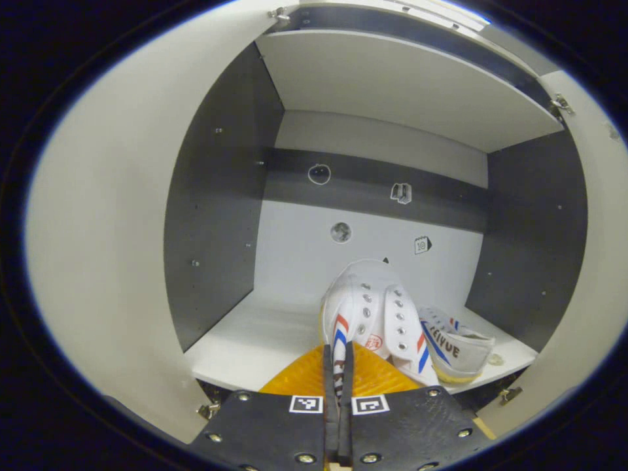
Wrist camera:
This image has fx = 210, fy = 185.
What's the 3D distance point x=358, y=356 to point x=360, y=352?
0.4 cm
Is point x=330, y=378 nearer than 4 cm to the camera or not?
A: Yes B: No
B
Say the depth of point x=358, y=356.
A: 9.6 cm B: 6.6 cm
A
